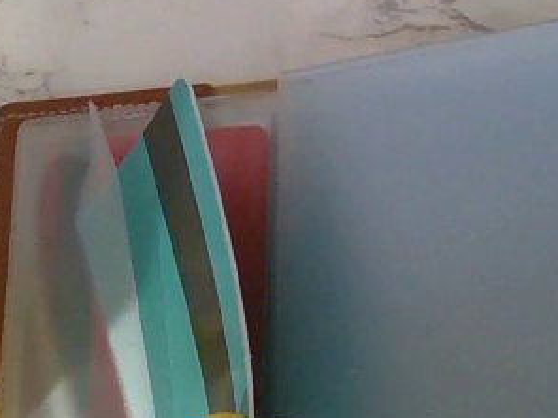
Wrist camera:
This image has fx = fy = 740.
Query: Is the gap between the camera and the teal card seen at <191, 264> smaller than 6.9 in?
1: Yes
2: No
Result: 1
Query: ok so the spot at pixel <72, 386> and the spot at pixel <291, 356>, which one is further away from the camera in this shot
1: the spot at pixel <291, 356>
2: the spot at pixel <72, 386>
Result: 2
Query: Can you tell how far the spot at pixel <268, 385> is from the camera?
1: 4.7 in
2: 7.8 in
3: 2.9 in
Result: 1
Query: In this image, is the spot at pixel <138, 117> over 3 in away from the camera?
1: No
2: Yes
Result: 2
